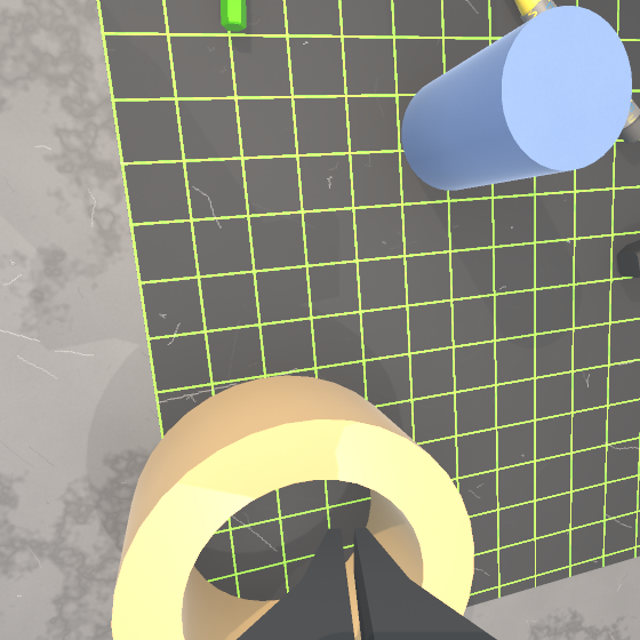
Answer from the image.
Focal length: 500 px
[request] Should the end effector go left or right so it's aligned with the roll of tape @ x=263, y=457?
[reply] left
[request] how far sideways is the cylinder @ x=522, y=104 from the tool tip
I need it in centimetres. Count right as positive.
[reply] 4.6
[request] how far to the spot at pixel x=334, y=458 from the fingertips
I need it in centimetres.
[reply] 2.4
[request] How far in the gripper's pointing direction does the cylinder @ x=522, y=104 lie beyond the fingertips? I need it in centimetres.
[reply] 1.4
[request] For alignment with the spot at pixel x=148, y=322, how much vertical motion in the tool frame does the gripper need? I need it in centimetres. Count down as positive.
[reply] -5.4
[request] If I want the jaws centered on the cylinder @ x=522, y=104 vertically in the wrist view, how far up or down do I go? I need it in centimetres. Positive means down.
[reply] -11.8
